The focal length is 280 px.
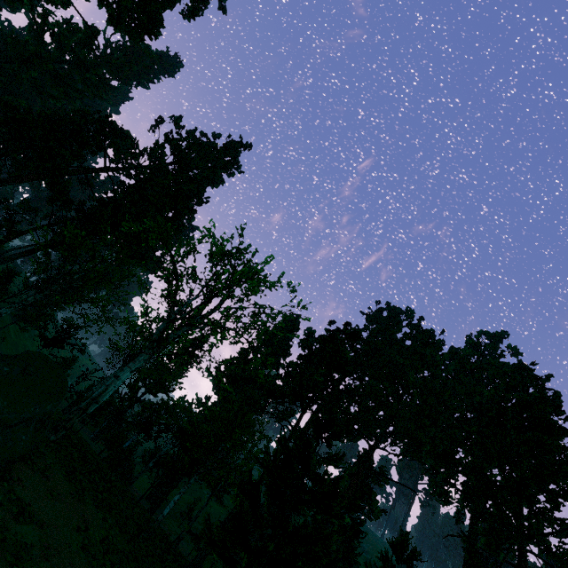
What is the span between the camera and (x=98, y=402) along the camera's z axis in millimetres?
20375

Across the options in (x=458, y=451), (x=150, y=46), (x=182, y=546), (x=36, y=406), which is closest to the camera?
(x=36, y=406)

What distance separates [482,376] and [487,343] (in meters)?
10.6

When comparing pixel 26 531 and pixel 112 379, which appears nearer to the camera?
pixel 26 531

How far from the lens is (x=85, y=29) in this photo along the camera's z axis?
198ft

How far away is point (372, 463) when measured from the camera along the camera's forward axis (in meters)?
43.8

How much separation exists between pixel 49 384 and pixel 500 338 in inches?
2810

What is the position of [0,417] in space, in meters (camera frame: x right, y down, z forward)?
(-13.83, 6.51, 13.85)

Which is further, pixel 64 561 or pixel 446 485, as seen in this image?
pixel 446 485

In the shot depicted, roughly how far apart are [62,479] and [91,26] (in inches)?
3286

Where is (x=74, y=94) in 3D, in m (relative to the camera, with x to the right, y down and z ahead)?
(-46.16, -41.85, 62.72)

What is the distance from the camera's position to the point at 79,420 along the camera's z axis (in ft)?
64.1

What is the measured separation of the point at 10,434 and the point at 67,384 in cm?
441

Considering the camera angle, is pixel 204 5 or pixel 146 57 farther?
pixel 146 57

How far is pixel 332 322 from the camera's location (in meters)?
31.3

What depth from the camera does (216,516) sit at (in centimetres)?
5303

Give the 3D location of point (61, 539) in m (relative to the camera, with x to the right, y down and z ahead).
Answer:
(-10.48, 12.02, 13.38)

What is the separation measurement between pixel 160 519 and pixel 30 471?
336 inches

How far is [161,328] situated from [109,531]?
13.0 metres

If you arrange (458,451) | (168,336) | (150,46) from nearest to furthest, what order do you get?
1. (168,336)
2. (458,451)
3. (150,46)

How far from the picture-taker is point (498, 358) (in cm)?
5806

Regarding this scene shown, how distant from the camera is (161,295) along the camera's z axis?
34281 mm

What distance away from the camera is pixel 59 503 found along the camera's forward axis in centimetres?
1489
